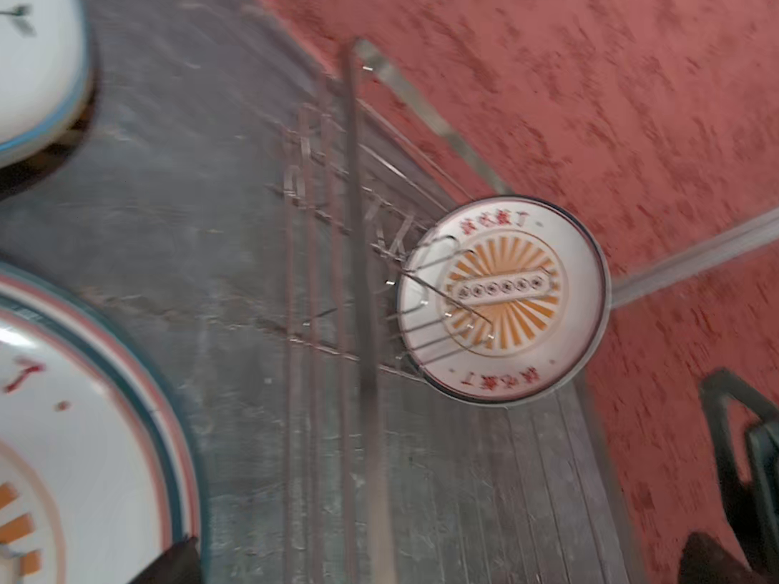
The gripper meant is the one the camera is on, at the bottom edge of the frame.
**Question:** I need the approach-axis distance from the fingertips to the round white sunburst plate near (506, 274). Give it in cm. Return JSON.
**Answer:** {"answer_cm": 31.9}

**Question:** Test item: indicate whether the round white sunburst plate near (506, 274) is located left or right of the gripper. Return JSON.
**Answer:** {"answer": "right"}

